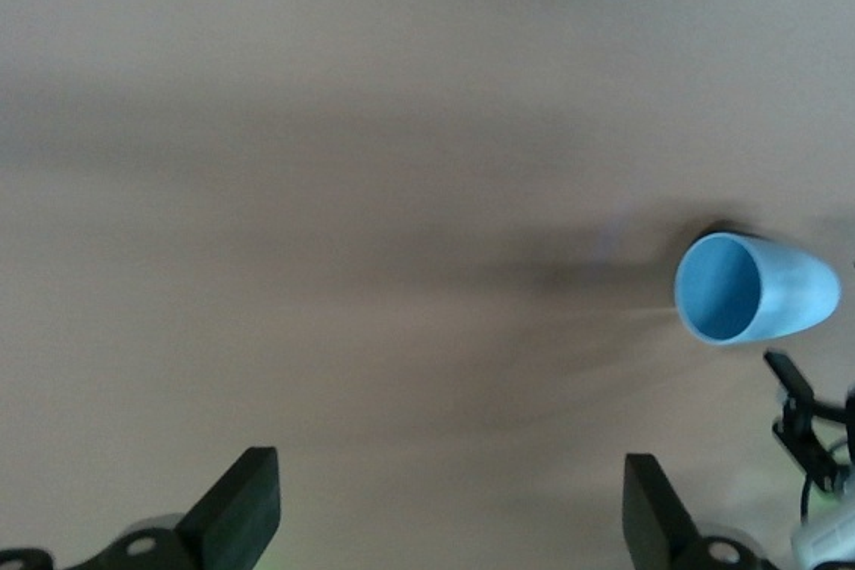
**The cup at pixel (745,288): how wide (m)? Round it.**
The width of the cup at pixel (745,288) is 0.07 meters.

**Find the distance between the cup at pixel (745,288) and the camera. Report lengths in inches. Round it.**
The cup at pixel (745,288) lies at roughly 17 inches from the camera.

